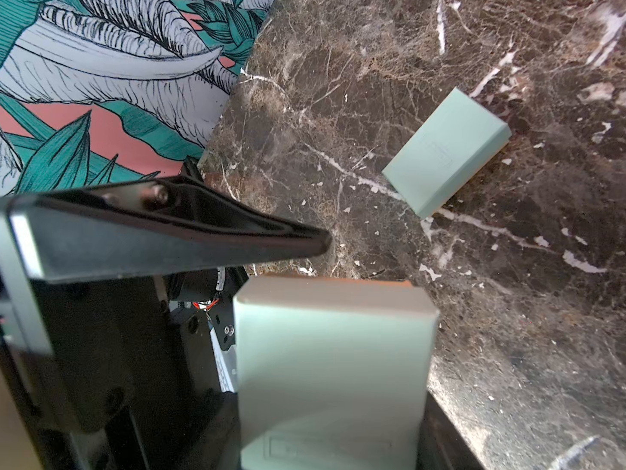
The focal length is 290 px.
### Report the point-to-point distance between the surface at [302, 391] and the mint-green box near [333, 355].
Roughly 0.5 in.

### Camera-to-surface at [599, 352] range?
I'd estimate 6.3 in.

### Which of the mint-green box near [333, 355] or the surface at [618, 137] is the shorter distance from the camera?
The mint-green box near [333, 355] sits closer.

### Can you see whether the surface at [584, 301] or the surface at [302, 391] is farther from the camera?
The surface at [584, 301], I'd say.

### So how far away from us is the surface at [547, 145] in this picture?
Close to 7.6 in.

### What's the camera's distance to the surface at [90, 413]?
Estimated at 3.6 in.

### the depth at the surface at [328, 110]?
Estimated at 14.0 in.

